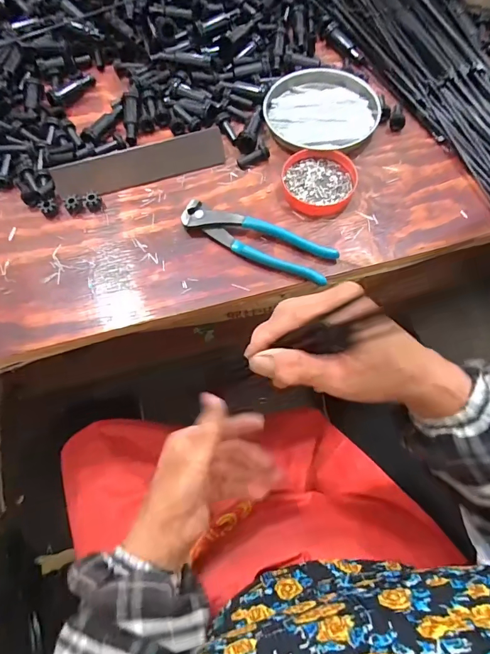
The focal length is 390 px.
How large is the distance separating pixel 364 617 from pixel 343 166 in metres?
0.410

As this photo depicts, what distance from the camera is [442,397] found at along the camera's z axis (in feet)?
0.849

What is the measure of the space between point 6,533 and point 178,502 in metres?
1.016

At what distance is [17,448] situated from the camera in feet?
3.660

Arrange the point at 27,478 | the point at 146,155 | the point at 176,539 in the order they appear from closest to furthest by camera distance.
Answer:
the point at 176,539, the point at 146,155, the point at 27,478

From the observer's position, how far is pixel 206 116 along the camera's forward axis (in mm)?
475

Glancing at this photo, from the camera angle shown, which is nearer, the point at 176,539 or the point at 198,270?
the point at 176,539

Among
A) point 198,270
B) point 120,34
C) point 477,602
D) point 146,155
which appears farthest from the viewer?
point 120,34

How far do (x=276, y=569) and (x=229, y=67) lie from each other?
22.14 inches

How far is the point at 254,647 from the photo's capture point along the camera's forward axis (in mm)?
222

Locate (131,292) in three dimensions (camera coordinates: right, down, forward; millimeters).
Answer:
(-115, -35, 398)

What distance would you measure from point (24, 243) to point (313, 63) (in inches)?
16.40

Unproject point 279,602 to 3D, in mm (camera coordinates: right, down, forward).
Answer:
(25, 201, 287)

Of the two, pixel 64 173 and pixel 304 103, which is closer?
pixel 64 173

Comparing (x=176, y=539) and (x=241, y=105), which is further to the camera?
(x=241, y=105)

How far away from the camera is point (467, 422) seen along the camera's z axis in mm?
265

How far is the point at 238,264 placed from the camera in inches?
15.92

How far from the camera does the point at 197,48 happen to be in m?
0.521

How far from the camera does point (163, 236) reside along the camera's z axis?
1.394 feet

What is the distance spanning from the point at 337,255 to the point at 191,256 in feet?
0.494

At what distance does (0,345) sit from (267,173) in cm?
33.5

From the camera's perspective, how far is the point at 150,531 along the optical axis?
31.8 centimetres

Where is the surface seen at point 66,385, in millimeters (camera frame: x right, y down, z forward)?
(-510, 166, 1123)
